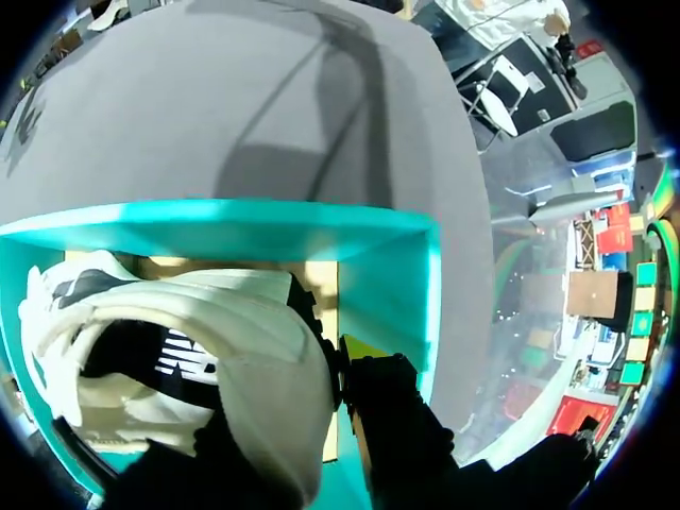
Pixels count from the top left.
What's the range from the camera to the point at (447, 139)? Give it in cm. 30.1 cm
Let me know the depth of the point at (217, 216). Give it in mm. 74 mm
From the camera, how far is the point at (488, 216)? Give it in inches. 12.5 in
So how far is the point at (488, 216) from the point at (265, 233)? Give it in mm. 374 mm
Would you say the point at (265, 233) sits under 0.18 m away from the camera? yes
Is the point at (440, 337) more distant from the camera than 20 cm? yes
